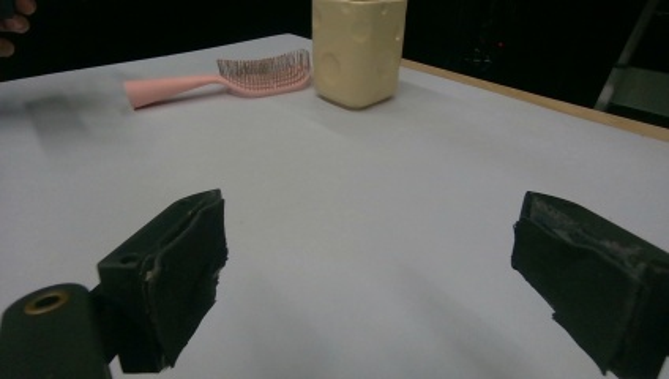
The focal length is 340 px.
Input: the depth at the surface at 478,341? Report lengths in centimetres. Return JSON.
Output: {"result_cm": 16.6}
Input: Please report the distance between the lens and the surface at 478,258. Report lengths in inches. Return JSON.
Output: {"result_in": 8.3}
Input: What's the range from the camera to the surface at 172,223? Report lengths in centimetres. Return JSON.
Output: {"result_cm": 7.4}
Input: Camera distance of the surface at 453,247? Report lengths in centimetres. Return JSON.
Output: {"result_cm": 21.7}
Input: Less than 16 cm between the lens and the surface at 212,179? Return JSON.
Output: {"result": false}
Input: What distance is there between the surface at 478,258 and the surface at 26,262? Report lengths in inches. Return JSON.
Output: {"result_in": 10.8}
